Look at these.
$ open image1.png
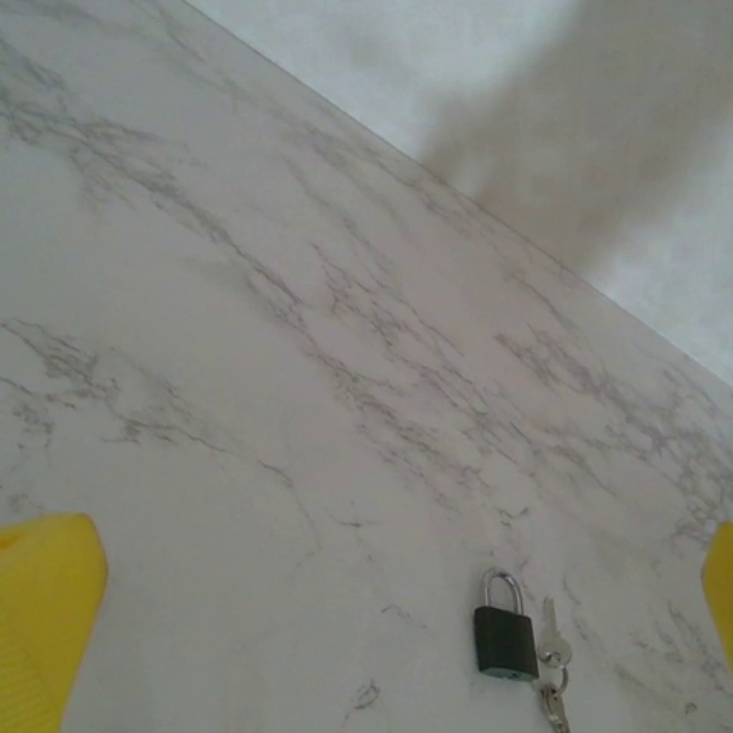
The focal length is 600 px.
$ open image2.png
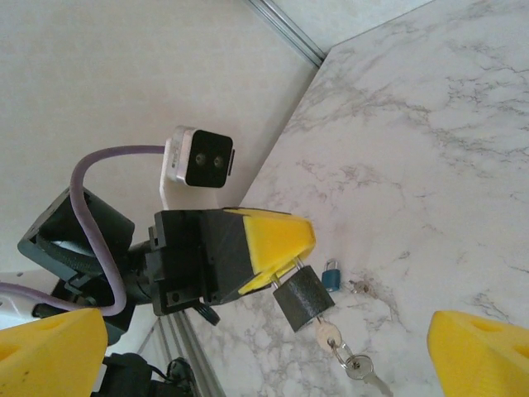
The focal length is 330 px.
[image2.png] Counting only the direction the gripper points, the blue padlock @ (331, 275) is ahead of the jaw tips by two hundred fifty-two millimetres.
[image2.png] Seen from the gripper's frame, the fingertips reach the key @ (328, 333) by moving thirty-six millimetres to the right, seventy-six millimetres down and sixty-nine millimetres forward.
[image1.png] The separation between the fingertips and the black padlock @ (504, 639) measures two hundred eleven millimetres.
